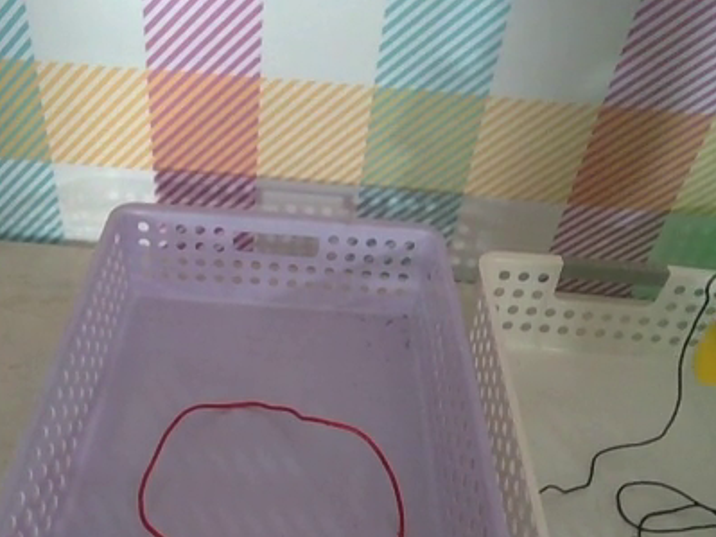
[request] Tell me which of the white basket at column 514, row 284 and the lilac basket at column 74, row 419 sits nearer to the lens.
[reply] The lilac basket.
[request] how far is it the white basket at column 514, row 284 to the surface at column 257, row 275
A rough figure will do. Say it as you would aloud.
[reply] Twenty centimetres.
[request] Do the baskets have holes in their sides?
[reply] Yes, their sides are dotted with small holes.
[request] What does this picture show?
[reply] A purple plastic basket with a loop of red cord in it sits beside a white basket holding a thin black cord, in front of a colourful checked cloth.
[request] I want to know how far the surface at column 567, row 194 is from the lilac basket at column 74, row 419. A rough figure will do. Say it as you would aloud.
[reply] Forty-three centimetres.
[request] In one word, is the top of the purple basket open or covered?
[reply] Open
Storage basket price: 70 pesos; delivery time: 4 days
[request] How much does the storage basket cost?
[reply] 70 pesos
